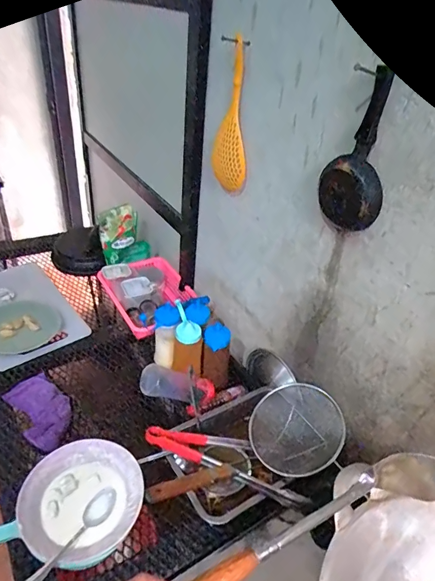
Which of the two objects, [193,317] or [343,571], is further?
[193,317]

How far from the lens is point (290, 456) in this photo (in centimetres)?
85.3

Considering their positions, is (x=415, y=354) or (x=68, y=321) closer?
(x=415, y=354)

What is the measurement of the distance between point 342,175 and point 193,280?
693 mm

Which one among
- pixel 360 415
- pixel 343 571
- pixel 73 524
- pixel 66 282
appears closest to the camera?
pixel 343 571

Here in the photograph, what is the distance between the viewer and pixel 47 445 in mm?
830

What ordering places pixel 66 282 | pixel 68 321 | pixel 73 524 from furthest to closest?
pixel 66 282 → pixel 68 321 → pixel 73 524

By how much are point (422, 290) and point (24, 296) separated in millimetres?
1064

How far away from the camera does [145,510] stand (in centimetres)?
75.5

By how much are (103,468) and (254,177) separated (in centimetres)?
66.0

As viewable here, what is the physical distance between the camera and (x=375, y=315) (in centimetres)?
69.5

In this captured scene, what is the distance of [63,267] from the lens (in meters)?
1.398

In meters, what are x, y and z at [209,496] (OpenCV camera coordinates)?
(-0.015, 0.402, 0.794)

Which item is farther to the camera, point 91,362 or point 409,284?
point 91,362

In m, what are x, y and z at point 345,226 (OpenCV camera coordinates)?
(0.217, -0.108, 0.691)

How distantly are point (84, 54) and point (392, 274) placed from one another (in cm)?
172.5

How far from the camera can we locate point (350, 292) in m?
0.736

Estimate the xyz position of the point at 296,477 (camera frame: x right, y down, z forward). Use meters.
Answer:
(0.152, 0.357, 0.778)

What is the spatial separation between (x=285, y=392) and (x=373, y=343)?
10.44 inches

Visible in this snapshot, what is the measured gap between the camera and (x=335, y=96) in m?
0.649

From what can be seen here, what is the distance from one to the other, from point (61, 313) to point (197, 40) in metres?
0.782

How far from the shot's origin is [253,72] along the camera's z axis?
806mm

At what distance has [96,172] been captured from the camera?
6.817 feet
